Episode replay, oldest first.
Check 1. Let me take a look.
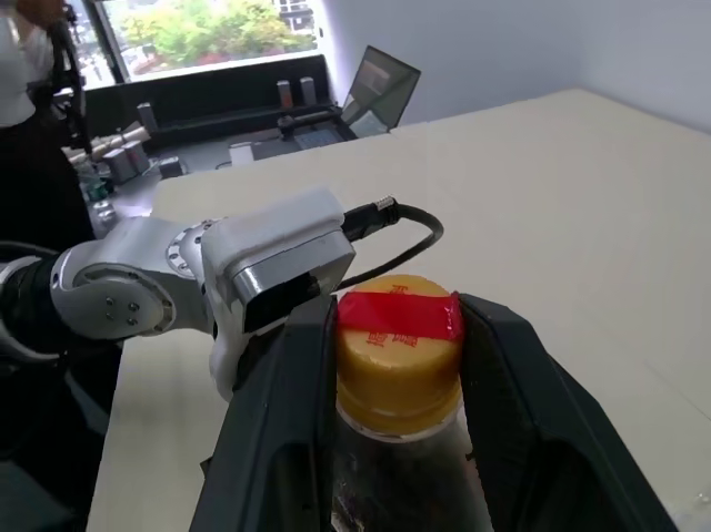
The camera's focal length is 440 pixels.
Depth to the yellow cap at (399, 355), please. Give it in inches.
3.3
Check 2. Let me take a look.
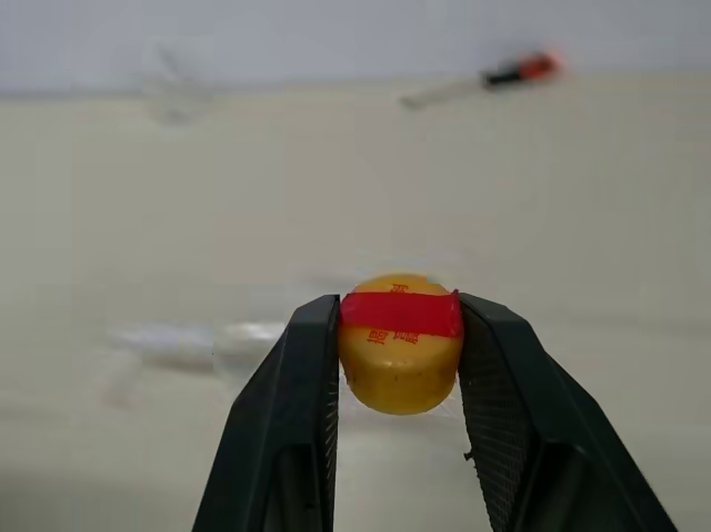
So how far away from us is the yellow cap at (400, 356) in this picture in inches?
3.2
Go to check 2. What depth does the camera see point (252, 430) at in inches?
2.4
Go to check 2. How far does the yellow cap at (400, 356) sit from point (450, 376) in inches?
0.5
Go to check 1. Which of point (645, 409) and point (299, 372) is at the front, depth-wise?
point (299, 372)
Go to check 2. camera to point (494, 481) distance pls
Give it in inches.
2.9
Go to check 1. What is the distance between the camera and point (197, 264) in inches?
8.5
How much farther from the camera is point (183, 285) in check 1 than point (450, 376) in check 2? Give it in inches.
5.2
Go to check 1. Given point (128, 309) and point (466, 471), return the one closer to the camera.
point (466, 471)
